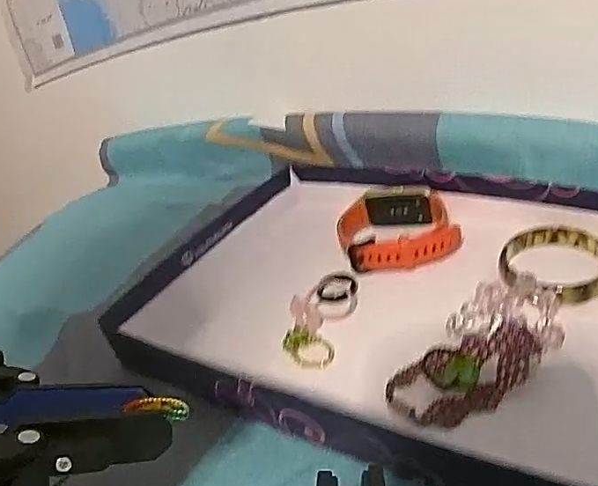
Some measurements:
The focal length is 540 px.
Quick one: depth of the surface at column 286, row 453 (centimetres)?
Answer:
20.9
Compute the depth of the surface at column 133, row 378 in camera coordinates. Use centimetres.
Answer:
28.0
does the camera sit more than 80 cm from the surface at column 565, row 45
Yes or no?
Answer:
No
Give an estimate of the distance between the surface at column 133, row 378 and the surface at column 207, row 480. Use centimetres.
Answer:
9.3
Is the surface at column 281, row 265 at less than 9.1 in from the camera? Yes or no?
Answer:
No
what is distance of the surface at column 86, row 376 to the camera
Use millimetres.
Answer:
293
